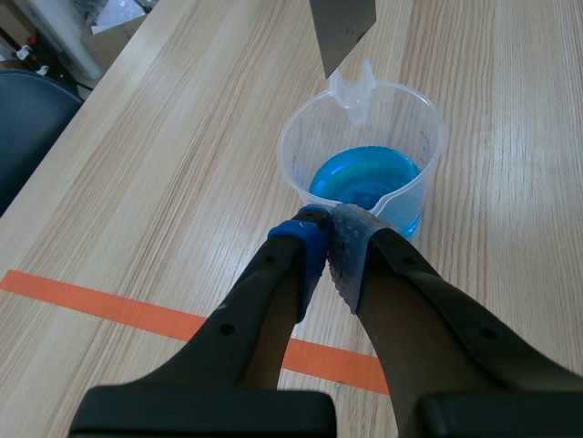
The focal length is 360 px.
depth to the surface at (53, 295):
31.3 cm
real distance the surface at (403, 376) to the surface at (473, 317):
2.8 cm
the surface at (556, 61) / the surface at (52, 195) distance:
50.5 cm
